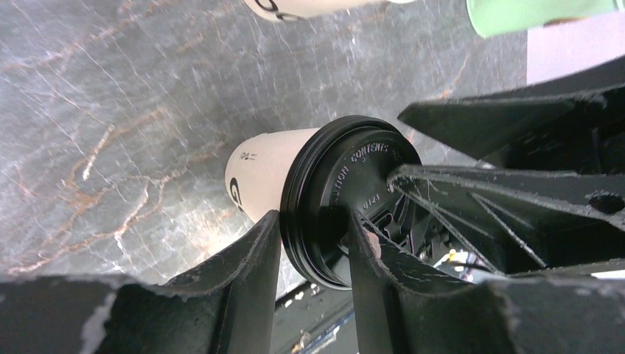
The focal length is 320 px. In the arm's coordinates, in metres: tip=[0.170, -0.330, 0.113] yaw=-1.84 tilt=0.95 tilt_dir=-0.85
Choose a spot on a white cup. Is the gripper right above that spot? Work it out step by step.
White cup: pixel (263, 156)
Going straight down, the gripper lands at: (313, 217)
Offset right in the picture ≈ -0.001 m
Offset up in the picture ≈ 0.026 m
Picture right, in the arm's axes = (cos(yaw), sin(yaw)) = (cos(-1.84), sin(-1.84)) = (-0.266, -0.964)
Picture up, in the arm's axes = (-sin(yaw), cos(yaw)) = (0.964, -0.266)
Move = offset right × picture right + offset up × picture up = -0.001 × (-0.266, -0.964) + 0.026 × (0.964, -0.266) = (0.025, -0.006) m
Target = tip + move = (0.170, -0.330) + (0.025, -0.006) = (0.195, -0.336) m
Length of the move = √(0.025² + (-0.006)²) = 0.026 m
Lined up (within 0.02 m)? 0.026 ≥ 0.02, so no
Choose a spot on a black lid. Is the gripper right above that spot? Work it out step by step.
Black lid: pixel (357, 149)
Going straight down, the gripper lands at: (313, 217)
Offset right in the picture ≈ 0.014 m
Offset up in the picture ≈ 0.031 m
Picture right, in the arm's axes = (cos(yaw), sin(yaw)) = (cos(-1.84), sin(-1.84)) = (-0.266, -0.964)
Picture up, in the arm's axes = (-sin(yaw), cos(yaw)) = (0.964, -0.266)
Move = offset right × picture right + offset up × picture up = 0.014 × (-0.266, -0.964) + 0.031 × (0.964, -0.266) = (0.026, -0.022) m
Target = tip + move = (0.170, -0.330) + (0.026, -0.022) = (0.196, -0.352) m
Length of the move = √(0.026² + (-0.022)²) = 0.034 m
Lined up (within 0.02 m)? 0.034 ≥ 0.02, so no
